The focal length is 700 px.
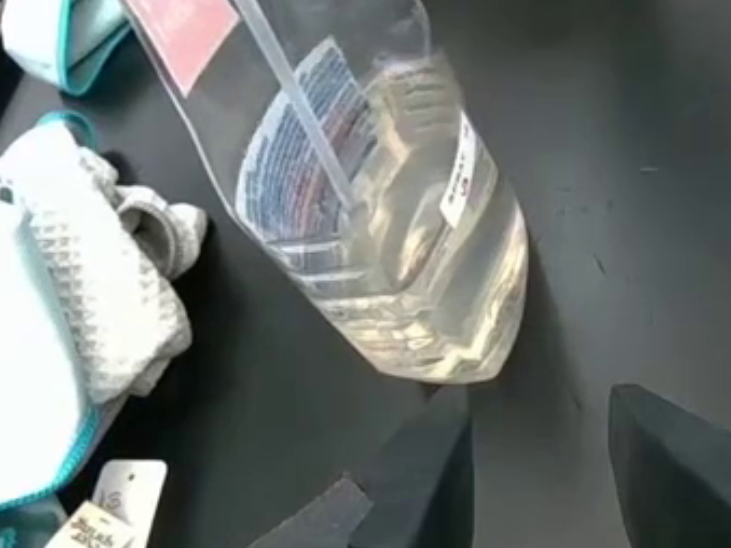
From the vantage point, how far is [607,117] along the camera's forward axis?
310 mm

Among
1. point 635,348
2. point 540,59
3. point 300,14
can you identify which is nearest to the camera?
point 300,14

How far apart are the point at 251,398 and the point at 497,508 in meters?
0.123

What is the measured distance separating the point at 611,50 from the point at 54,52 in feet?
1.147

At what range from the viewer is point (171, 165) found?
424 millimetres

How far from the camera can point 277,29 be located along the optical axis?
16.9cm

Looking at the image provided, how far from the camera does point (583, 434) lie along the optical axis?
242 mm

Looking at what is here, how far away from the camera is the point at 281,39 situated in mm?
169

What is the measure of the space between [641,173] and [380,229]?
146 mm

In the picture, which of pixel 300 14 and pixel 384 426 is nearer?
pixel 300 14

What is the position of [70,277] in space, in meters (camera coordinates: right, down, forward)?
(-0.125, 0.002, 0.322)

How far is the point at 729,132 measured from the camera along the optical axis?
279 millimetres

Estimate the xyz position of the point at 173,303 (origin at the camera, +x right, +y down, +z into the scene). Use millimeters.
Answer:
(-83, 13, 326)

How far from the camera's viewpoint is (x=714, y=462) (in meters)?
0.071

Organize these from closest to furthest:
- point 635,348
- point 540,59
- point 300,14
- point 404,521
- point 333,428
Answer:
1. point 404,521
2. point 300,14
3. point 635,348
4. point 333,428
5. point 540,59

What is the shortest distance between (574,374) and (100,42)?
40.7 centimetres

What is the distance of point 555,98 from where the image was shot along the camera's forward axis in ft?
1.081

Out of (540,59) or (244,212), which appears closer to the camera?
(244,212)

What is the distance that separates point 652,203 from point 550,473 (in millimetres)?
120

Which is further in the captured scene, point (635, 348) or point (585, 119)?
point (585, 119)

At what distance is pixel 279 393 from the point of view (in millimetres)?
309

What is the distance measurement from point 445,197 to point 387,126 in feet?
0.093

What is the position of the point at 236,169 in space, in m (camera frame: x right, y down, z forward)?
(-0.031, -0.026, 0.181)
